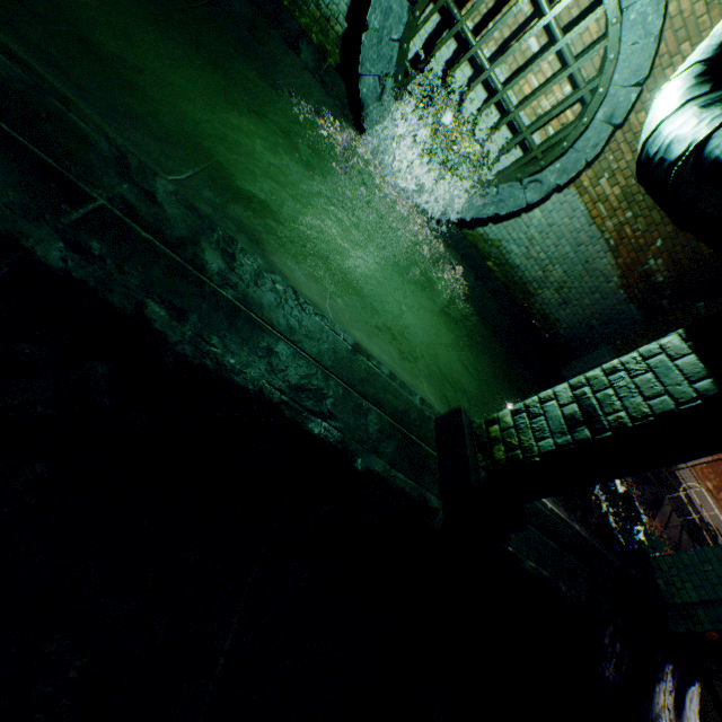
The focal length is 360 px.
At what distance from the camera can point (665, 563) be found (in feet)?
16.4

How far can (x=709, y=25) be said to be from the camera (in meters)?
3.91

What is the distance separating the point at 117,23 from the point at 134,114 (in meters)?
1.43

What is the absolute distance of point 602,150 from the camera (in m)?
5.15

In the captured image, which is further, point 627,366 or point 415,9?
point 415,9

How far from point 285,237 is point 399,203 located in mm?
3146

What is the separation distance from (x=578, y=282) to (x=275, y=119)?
5.69m

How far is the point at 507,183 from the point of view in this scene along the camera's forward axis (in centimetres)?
530

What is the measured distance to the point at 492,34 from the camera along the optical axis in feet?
13.6

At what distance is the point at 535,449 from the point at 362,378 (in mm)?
1055

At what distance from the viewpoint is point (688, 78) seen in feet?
6.96

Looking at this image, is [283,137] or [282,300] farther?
[283,137]

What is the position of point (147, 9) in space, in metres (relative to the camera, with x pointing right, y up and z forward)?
(-2.01, 3.31, 3.40)

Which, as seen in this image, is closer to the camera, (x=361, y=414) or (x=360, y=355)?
(x=361, y=414)

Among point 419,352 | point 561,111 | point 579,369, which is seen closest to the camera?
point 419,352

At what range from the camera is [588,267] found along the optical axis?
252 inches

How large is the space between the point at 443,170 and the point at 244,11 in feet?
10.3

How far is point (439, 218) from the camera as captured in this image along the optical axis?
595 cm

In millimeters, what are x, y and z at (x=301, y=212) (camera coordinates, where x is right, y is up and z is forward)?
(-611, 1530, 3723)

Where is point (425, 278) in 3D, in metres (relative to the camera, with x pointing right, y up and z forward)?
(0.96, 1.23, 5.37)

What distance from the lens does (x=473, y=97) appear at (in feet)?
16.1

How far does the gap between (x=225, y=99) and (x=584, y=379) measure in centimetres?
417

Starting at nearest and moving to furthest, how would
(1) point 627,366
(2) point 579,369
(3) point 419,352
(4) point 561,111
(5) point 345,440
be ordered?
1. (5) point 345,440
2. (1) point 627,366
3. (3) point 419,352
4. (4) point 561,111
5. (2) point 579,369
